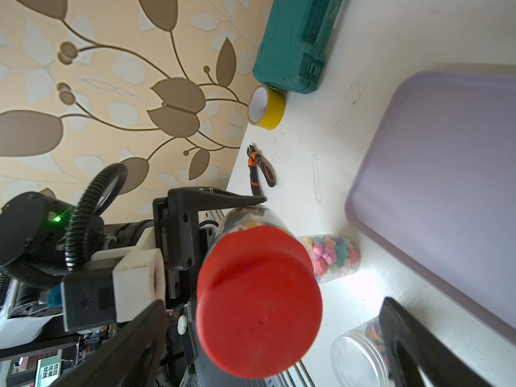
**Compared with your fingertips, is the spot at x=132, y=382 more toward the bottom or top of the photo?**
bottom

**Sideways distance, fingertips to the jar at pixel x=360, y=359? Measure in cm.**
8.8 right

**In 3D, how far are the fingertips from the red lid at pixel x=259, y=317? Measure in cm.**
1.0

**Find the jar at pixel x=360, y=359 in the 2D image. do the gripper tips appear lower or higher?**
higher

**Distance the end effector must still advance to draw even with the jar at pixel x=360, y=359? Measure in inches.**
2.3

